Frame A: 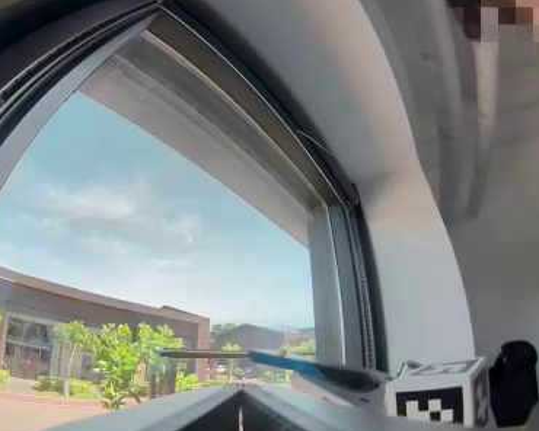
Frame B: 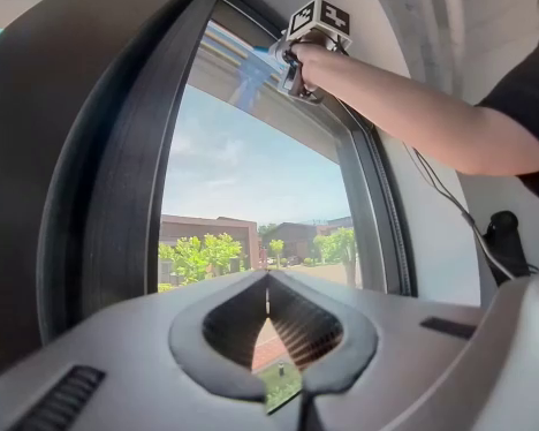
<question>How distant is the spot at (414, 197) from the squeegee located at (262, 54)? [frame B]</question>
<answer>about 0.75 metres</answer>
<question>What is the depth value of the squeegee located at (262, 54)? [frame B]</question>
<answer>about 0.31 metres</answer>
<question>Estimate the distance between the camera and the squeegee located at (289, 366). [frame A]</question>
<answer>about 0.23 metres</answer>
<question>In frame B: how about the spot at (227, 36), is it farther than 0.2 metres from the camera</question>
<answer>yes</answer>
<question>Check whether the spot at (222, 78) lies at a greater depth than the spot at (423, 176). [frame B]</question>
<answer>no</answer>
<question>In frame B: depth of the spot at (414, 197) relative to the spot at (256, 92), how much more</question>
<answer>about 0.15 metres</answer>
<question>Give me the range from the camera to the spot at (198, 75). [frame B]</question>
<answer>about 0.32 metres</answer>
